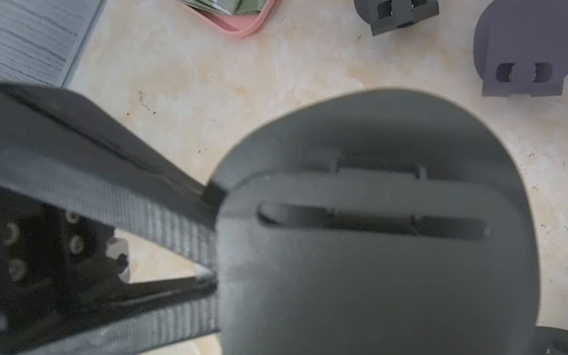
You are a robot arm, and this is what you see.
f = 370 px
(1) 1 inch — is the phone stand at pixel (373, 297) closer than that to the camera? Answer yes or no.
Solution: no
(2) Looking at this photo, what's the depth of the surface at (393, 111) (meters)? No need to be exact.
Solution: 0.08 meters
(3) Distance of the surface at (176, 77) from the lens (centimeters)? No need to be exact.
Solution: 46 centimeters
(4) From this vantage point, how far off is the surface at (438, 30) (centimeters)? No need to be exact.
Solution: 34 centimeters
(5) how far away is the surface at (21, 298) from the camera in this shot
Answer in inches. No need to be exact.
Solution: 4 inches
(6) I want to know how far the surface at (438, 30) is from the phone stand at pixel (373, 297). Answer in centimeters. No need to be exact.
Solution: 33 centimeters
